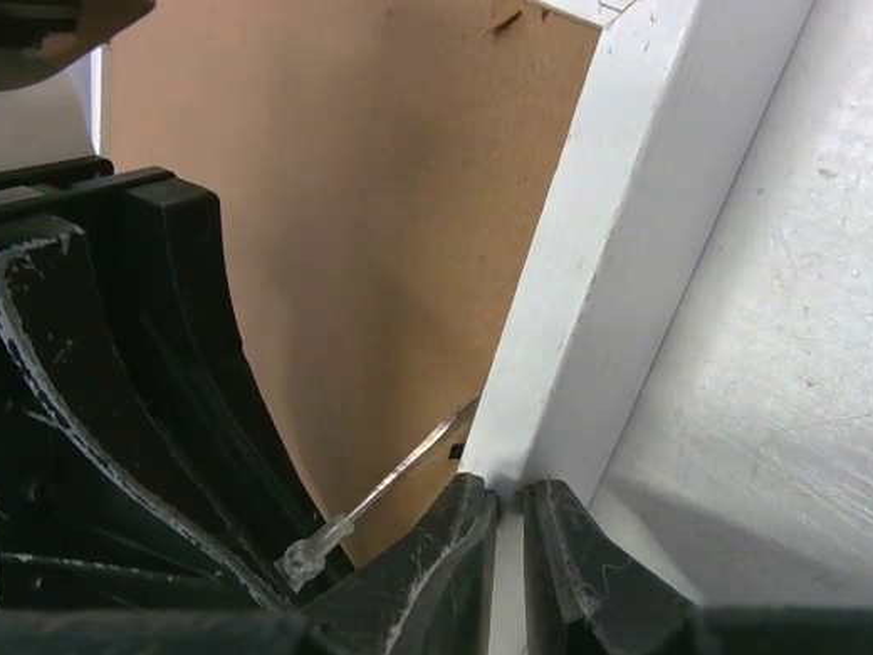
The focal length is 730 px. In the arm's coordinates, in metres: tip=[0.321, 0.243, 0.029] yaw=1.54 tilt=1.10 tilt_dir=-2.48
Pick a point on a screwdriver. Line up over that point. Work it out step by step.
Screwdriver: at (304, 561)
Going straight down, the gripper lands at: (508, 491)
Gap right in the picture ≈ -0.058 m
Gap up in the picture ≈ -0.027 m
Picture right, in the arm's axes = (cos(yaw), sin(yaw)) = (cos(1.54), sin(1.54)) = (0.031, 1.000)
Picture up, in the arm's axes = (-sin(yaw), cos(yaw)) = (-1.000, 0.031)
Move = gap right × picture right + gap up × picture up = -0.058 × (0.031, 1.000) + (-0.027) × (-1.000, 0.031) = (0.025, -0.059) m
Target = tip + move = (0.321, 0.243) + (0.025, -0.059) = (0.346, 0.184) m
Distance to move = √(0.025² + (-0.059)²) = 0.064 m
Lined up already (within 0.02 m)? 0.064 ≥ 0.02, so no
